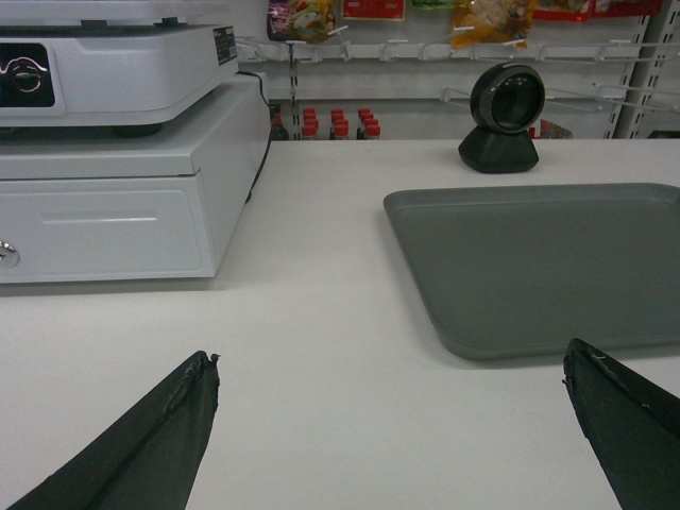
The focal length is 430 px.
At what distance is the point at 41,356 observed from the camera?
11.04 inches

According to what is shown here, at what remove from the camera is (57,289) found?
34.5 centimetres

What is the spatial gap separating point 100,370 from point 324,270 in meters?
0.182

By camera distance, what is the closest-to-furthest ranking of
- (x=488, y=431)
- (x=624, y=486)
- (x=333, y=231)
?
1. (x=624, y=486)
2. (x=488, y=431)
3. (x=333, y=231)

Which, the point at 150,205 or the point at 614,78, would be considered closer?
the point at 150,205

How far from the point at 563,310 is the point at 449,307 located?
0.085 m

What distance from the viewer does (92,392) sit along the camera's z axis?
9.99 inches

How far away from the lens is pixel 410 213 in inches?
18.22

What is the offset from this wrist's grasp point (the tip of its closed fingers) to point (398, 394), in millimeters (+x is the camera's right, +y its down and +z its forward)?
(23, 56, 150)

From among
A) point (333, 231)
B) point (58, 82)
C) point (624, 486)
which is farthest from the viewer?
point (333, 231)

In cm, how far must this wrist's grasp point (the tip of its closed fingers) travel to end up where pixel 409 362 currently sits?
18.0

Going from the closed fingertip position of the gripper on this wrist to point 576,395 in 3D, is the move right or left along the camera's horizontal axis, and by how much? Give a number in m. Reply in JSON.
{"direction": "right", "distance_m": 0.044}

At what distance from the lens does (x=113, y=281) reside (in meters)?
0.355

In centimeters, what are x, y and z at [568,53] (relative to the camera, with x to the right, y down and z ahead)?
(58.5, -54.0, 110.3)

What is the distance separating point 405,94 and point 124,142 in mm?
979

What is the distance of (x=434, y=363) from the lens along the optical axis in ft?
0.889

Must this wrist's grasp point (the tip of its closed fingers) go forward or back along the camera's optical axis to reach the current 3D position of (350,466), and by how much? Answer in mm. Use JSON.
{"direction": "forward", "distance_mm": 110}

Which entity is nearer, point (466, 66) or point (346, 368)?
point (346, 368)

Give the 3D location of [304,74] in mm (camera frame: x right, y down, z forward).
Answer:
(-107, -493, 1131)

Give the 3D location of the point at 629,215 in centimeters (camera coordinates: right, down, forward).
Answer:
(30.9, -4.9, 45.7)

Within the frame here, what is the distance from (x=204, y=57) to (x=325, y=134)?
0.681 m

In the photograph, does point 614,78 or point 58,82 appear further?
point 614,78

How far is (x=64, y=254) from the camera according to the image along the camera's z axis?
31.6 cm

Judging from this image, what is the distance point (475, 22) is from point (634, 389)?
45.81 inches

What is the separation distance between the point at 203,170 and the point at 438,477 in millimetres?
249

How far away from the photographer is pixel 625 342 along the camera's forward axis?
0.274 m

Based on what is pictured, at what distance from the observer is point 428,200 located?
1.558ft
